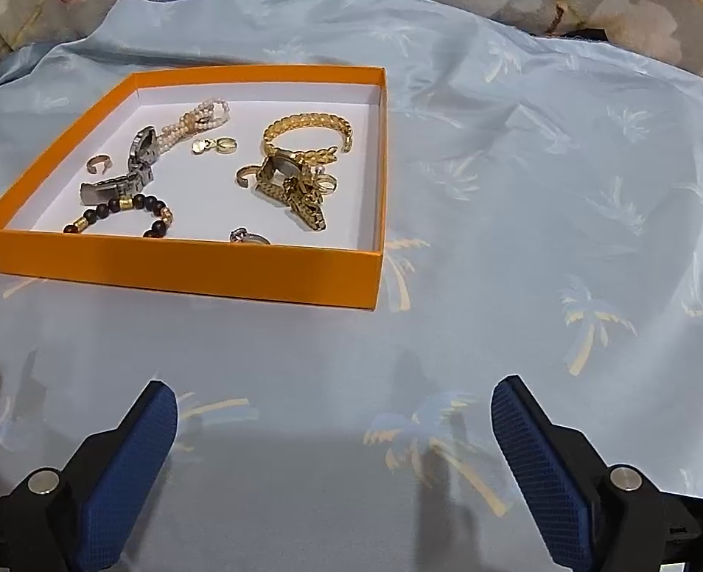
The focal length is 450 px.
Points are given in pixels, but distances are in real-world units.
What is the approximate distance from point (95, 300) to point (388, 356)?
0.133 metres

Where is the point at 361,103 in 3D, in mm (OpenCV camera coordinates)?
(8, -136, 323)

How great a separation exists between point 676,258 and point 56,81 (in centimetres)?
53.7

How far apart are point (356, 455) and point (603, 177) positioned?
0.786ft

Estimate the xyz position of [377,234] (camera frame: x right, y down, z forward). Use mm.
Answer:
(11, -21, 186)

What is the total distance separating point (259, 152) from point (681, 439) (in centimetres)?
27.6

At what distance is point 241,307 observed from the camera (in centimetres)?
18.8

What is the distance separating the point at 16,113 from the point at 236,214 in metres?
0.304

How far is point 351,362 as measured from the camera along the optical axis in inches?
6.73

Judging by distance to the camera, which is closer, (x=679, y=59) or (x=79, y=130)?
(x=79, y=130)

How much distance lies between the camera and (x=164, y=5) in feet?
1.235

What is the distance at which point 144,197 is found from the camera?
0.234 m

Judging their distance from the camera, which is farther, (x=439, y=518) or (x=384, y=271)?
(x=384, y=271)

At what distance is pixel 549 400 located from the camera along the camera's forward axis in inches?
6.24

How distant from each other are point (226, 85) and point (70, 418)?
27.0cm

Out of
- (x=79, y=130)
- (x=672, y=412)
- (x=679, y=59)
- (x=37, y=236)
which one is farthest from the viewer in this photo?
(x=679, y=59)

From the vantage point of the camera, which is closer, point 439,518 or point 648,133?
point 439,518

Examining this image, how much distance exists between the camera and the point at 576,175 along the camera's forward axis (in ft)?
0.864

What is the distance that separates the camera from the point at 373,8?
1.175 feet

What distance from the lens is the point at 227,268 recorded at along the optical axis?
0.178 metres

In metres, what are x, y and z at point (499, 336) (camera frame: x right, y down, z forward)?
(0.061, 0.021, 0.181)

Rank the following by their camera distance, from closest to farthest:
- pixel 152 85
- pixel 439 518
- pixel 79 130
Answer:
pixel 439 518 < pixel 79 130 < pixel 152 85

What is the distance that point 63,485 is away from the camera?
63 millimetres
